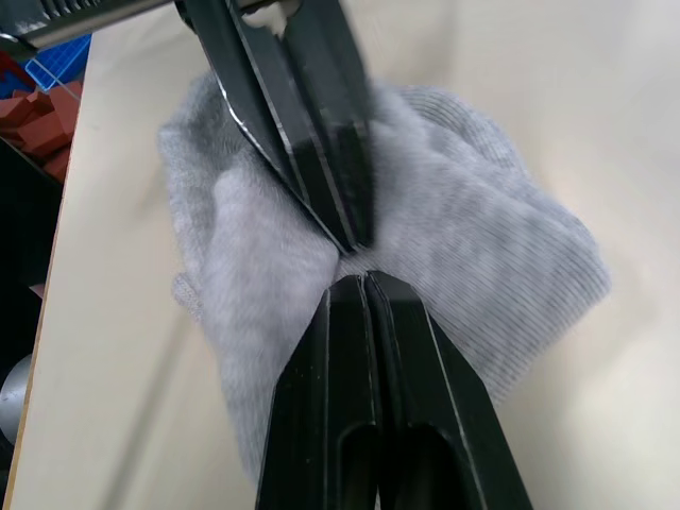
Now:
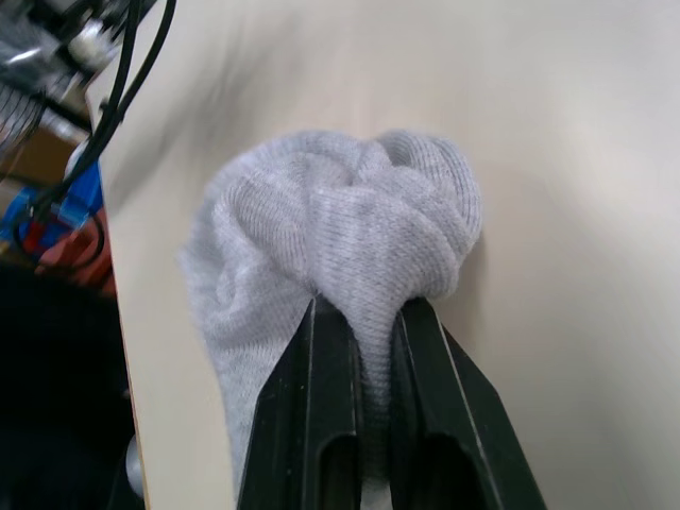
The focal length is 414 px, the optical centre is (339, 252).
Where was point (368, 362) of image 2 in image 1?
moved
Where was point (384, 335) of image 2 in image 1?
moved
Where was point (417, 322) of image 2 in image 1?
on the gripper
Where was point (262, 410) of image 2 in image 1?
on the gripper
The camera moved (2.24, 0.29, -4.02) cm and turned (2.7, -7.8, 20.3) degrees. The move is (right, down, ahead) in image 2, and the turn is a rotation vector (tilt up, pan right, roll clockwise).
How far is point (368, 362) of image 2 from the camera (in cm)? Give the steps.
Match in image 1: it moved, so can't triangulate
Estimated depth: about 6.8 cm
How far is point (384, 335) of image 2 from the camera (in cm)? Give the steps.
Match in image 1: it moved, so can't triangulate
Estimated depth: about 6.9 cm
